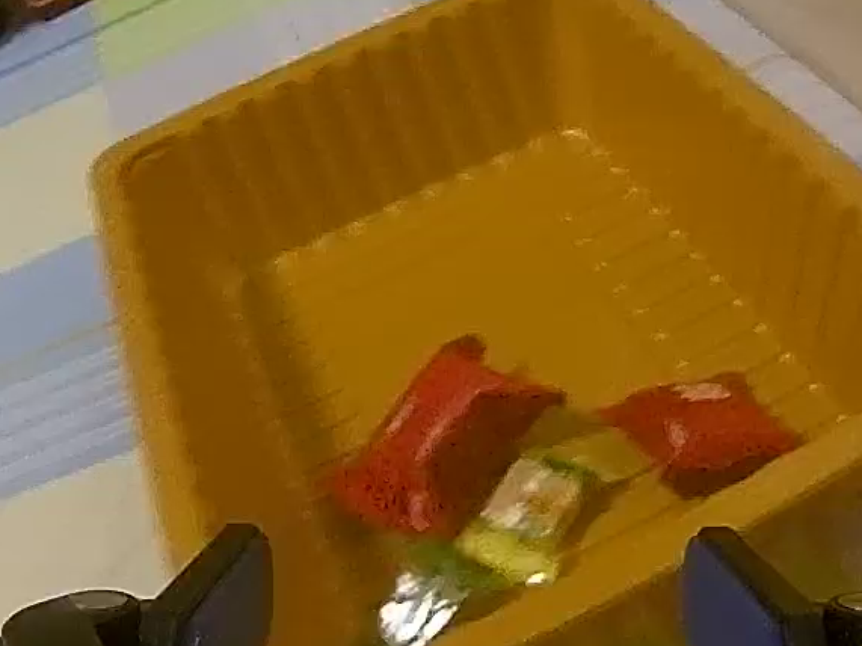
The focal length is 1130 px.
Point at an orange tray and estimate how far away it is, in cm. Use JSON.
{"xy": [526, 165], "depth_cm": 45.3}
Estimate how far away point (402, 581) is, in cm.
30.5
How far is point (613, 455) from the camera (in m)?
0.34
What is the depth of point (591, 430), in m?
0.35
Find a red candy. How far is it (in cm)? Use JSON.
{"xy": [459, 423], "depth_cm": 32.3}
